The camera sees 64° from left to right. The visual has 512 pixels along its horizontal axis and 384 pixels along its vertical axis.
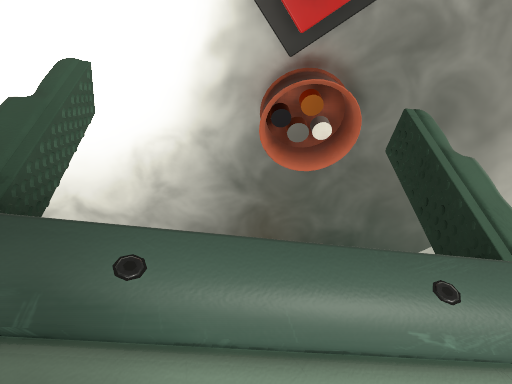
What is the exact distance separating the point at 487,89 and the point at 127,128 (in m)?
0.368

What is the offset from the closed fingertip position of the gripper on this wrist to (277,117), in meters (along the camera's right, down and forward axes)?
(0.023, -0.043, 0.250)

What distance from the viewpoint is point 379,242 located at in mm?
537

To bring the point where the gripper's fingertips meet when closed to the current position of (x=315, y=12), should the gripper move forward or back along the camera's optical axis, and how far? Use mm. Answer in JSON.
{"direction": "forward", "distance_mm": 174}

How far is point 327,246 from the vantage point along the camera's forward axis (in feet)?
0.230

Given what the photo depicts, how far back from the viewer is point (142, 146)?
431 mm

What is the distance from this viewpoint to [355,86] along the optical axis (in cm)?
40.4

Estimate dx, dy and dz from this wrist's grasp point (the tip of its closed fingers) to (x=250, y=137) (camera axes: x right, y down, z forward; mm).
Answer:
(-4, -28, 282)

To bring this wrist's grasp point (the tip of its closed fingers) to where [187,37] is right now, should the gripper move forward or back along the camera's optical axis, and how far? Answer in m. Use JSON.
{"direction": "forward", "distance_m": 0.217}

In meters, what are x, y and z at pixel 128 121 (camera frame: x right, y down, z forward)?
(-0.129, -0.071, 0.413)

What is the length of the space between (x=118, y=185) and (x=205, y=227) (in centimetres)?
11.5

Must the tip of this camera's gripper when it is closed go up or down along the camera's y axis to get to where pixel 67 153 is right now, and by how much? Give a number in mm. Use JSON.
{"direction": "down", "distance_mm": 19}

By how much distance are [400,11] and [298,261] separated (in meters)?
0.364

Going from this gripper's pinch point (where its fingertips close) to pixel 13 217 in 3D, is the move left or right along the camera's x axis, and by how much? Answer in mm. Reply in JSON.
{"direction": "left", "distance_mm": 36}

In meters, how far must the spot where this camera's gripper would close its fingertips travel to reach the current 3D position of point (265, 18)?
0.227

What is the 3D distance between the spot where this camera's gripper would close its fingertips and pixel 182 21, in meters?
0.249

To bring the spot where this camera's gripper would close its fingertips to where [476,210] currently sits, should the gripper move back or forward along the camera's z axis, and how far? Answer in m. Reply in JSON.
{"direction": "back", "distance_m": 0.041}

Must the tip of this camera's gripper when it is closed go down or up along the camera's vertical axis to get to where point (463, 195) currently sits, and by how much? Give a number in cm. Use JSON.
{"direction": "down", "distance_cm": 3.1}

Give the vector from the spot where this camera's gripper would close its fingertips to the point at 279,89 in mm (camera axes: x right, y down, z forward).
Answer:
(23, -65, 229)

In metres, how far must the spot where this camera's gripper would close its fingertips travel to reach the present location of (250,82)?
0.257
